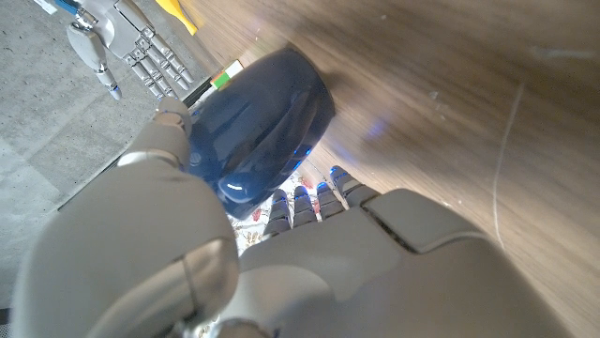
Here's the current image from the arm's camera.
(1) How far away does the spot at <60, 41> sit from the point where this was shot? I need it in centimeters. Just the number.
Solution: 65.4
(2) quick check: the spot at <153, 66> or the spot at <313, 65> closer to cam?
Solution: spot at <313, 65>
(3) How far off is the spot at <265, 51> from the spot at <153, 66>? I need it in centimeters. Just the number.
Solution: 35.6
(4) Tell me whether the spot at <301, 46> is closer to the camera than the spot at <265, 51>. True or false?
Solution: True
